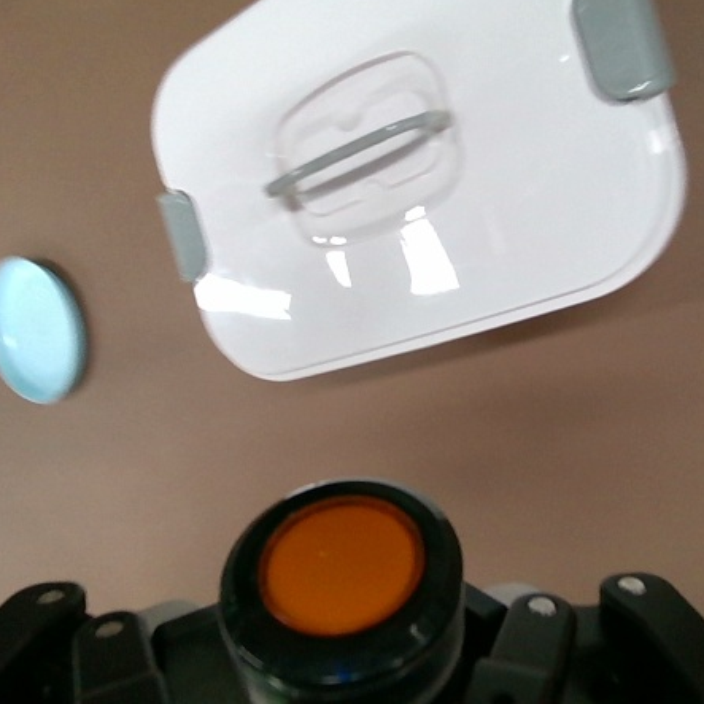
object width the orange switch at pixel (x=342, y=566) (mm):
27
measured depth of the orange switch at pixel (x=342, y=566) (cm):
9.8
